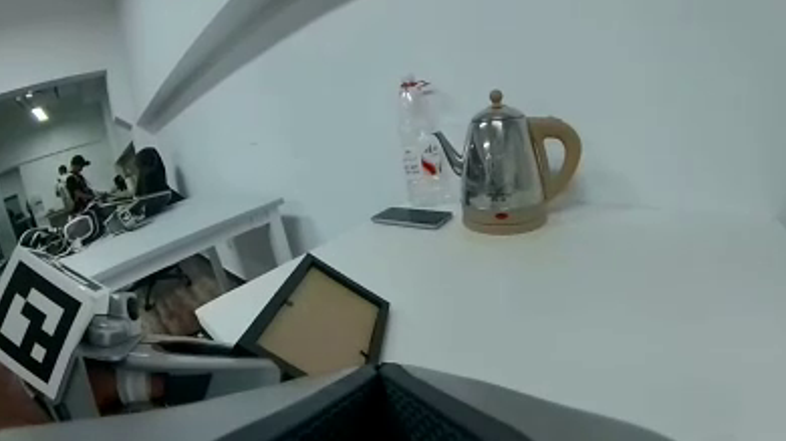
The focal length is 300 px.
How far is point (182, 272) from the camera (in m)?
2.516
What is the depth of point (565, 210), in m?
0.554
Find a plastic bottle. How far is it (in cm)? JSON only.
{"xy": [420, 150], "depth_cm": 69.2}
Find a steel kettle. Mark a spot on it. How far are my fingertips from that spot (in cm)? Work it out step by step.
Where the fingertips would meet: pixel (364, 364), depth ≈ 10.7 cm
Steel kettle: pixel (510, 186), depth ≈ 49.6 cm
Forward = object depth - fingertip depth = 49.6 - 10.7 = 38.9 cm
Right of the fingertips ≈ 22.5 cm
Down from the fingertips ≈ -11.5 cm
Straight-line distance = sqrt(forward^2 + right^2 + down^2) = sqrt(38.9^2 + 22.5^2 + (-11.5)^2) = 46.4 cm
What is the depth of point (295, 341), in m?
0.251
